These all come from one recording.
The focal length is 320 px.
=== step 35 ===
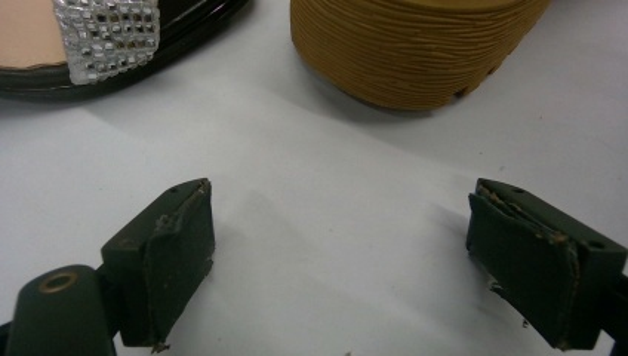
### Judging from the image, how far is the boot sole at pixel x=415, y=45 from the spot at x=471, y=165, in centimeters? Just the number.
4.9

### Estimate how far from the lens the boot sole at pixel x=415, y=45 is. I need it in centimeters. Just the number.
9.9

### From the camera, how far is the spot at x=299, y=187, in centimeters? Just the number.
11.3

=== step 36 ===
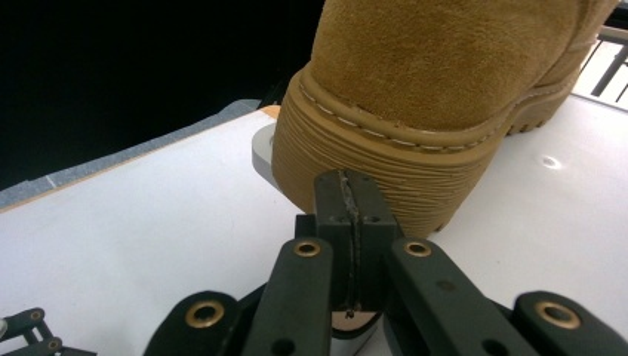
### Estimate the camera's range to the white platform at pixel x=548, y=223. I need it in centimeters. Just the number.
14.8

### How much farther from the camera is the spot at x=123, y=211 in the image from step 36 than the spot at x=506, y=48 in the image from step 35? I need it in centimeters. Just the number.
23.7

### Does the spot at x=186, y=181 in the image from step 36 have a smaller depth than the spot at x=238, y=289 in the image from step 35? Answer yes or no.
No.

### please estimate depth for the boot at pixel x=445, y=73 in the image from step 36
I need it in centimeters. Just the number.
10.5

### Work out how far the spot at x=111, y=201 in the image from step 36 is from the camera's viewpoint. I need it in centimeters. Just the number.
36.3

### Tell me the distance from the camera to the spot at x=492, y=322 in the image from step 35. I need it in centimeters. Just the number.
9.2

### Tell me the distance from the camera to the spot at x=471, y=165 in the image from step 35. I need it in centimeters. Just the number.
11.7

